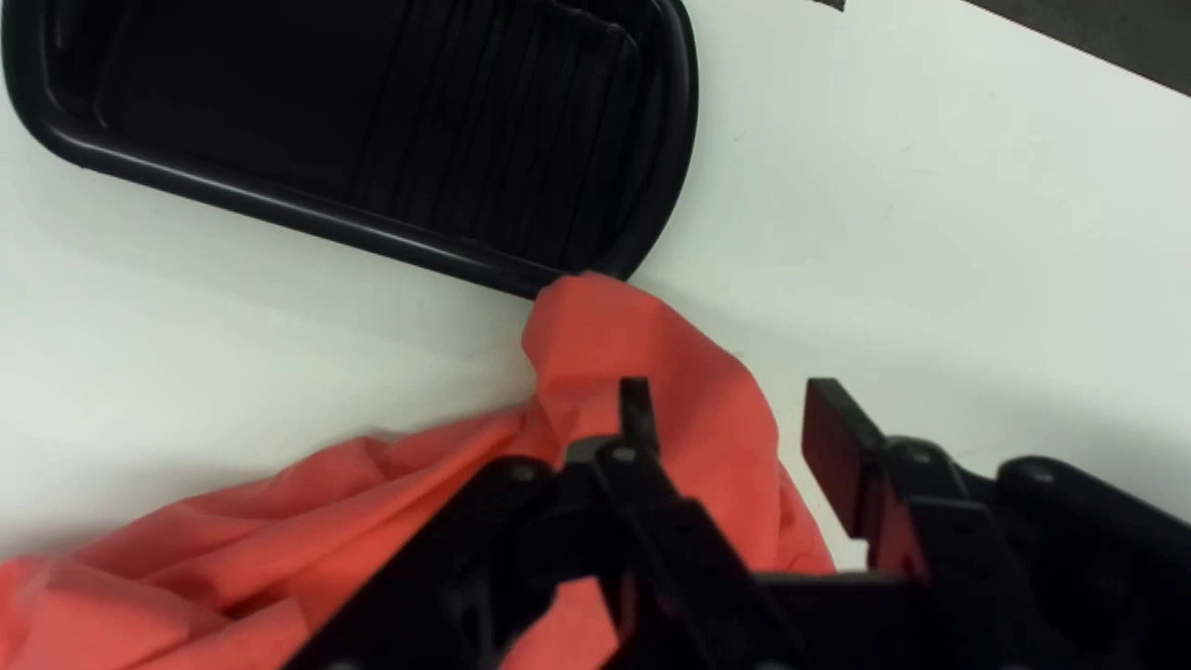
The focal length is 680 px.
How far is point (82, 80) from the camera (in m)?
0.256
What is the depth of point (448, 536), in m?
0.102
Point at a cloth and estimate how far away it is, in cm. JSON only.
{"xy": [205, 589], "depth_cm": 22.5}
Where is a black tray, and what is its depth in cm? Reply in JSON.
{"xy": [457, 133], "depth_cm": 29.7}
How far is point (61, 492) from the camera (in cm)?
25.7
